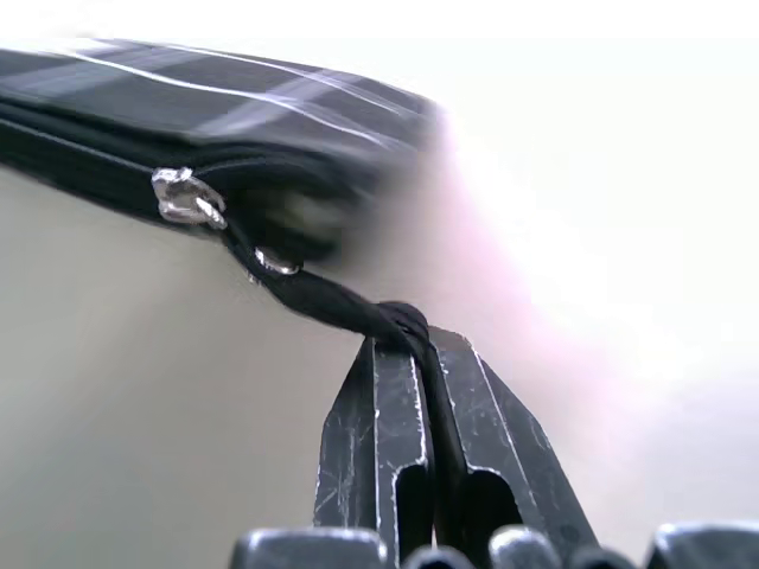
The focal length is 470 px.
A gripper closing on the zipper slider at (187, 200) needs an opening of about 13 mm.
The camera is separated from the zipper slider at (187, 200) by 90 mm.
